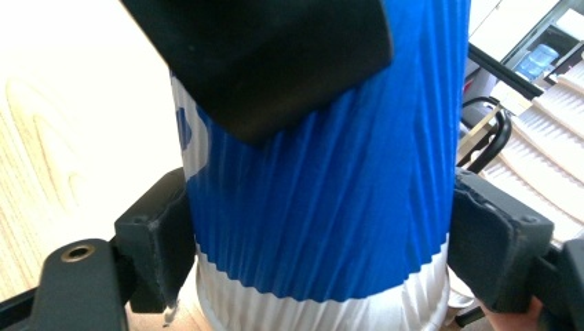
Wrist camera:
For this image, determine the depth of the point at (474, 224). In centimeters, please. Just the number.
7.4

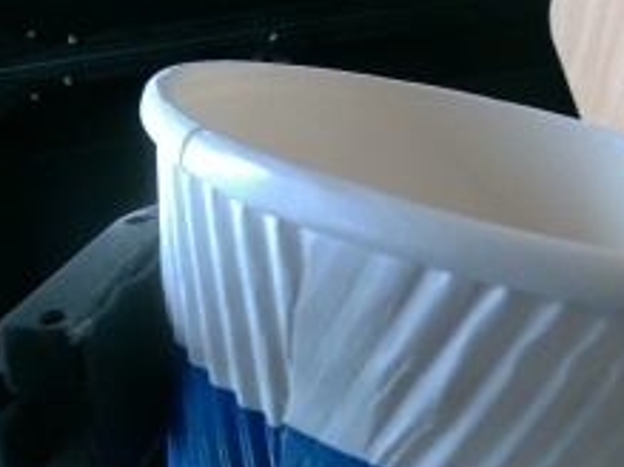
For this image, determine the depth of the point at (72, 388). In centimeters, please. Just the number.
6.8

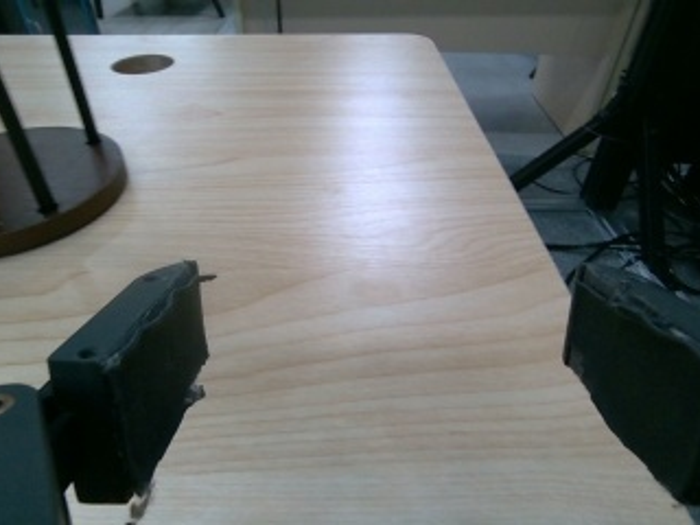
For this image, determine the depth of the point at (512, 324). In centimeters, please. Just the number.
17.8

